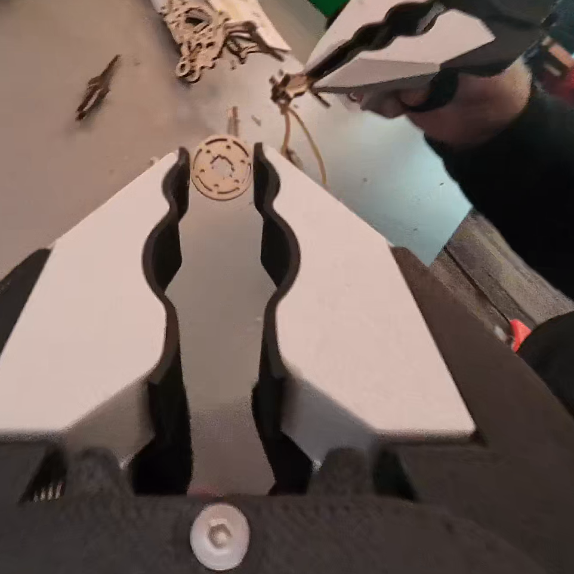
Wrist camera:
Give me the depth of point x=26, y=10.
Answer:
28.8 cm
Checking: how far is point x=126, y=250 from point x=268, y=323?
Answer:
3.2 cm
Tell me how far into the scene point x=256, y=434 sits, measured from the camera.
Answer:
24.5 cm
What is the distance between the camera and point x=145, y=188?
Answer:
10.6 cm
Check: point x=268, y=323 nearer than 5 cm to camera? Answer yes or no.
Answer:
no
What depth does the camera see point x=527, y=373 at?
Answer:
7.9 cm
